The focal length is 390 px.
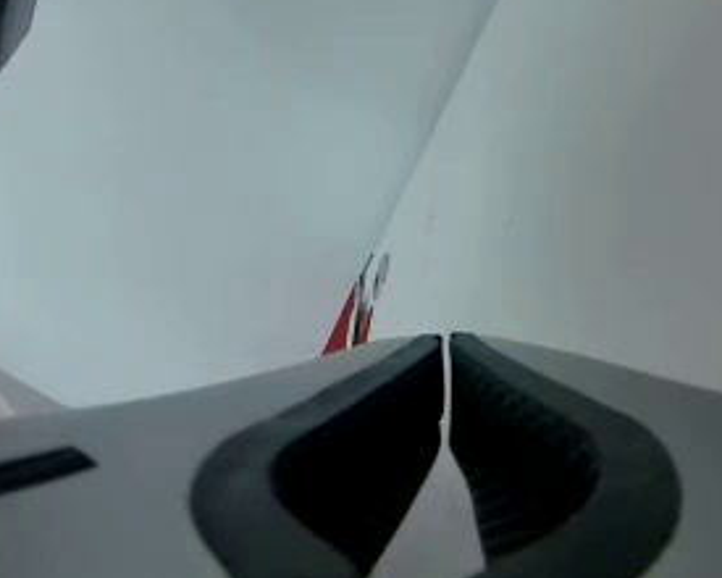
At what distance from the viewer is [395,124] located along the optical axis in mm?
535

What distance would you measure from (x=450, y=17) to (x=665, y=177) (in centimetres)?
39.8

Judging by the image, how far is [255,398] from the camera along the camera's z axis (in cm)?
8.4

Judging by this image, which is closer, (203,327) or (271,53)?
(271,53)

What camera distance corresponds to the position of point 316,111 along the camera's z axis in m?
0.54

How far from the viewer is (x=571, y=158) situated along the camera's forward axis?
0.667 feet

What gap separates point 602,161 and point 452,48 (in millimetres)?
356

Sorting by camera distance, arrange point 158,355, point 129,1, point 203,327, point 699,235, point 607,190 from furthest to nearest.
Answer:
point 158,355 > point 203,327 > point 129,1 > point 607,190 > point 699,235

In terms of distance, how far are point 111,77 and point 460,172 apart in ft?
1.92

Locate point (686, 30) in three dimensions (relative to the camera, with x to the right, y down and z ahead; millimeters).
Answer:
(147, -107, 114)

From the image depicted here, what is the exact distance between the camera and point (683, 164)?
123mm

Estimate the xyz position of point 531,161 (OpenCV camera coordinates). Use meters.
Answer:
(0.119, -0.084, 0.249)

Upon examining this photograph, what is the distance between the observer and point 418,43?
436 millimetres

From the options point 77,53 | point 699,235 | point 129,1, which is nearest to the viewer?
point 699,235

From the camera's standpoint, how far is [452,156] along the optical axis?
0.42 meters

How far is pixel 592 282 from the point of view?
177 millimetres

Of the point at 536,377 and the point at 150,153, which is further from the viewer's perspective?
the point at 150,153

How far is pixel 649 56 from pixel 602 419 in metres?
0.18

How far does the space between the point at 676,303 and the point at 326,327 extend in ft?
2.78

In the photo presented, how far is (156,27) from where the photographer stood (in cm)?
47.6

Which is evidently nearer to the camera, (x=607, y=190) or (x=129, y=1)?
(x=607, y=190)

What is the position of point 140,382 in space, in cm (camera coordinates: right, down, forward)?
(-77.5, 36.1, 142.9)

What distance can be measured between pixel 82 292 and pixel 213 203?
0.65 metres
